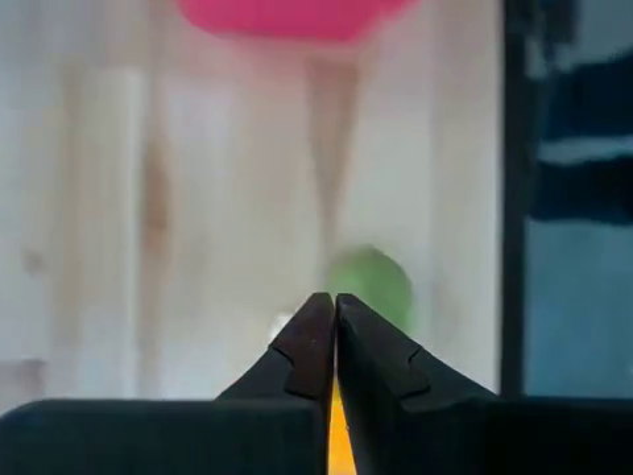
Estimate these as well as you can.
1. Along the viewing direction, how far away is the spot at [346, 126] (inches)? Digits only.
10.3
2. Estimate the camera's range to the spot at [310, 137]. Give it in inches. Digits only.
10.0
3. The spot at [249, 235] — depth (inches)? Digits only.
9.6
4. What distance separates the spot at [284, 306] from the spot at [249, 235] (inches)? Digits only.
1.8
5. Let me know the depth of the spot at [284, 306]. Give it in inches. Digits only.
9.8
6. Let me know the depth of the spot at [161, 81]. Give it in inches. Digits only.
9.1
